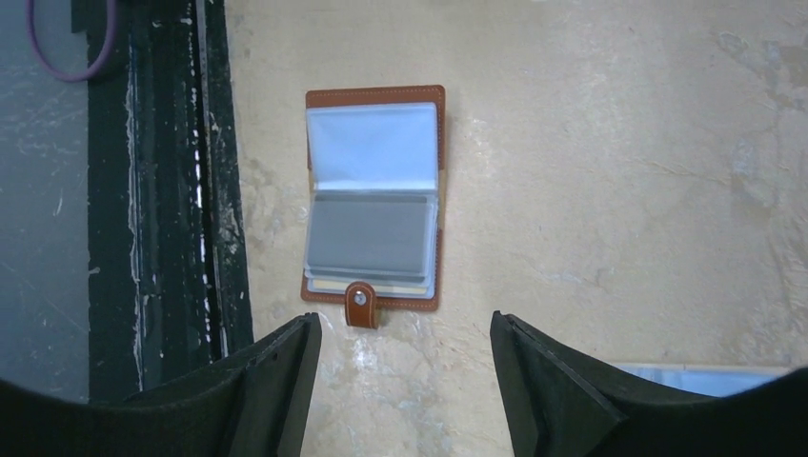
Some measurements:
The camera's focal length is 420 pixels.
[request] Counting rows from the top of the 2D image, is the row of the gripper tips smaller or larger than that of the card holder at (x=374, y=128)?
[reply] The row number is larger for the gripper tips.
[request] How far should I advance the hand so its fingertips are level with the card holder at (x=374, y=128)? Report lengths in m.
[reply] Still 0.171 metres.
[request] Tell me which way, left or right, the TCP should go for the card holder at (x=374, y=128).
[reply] Left, no doubt.
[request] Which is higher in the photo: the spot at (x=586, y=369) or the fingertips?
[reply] In the photo, the fingertips appear higher than the spot at (x=586, y=369).
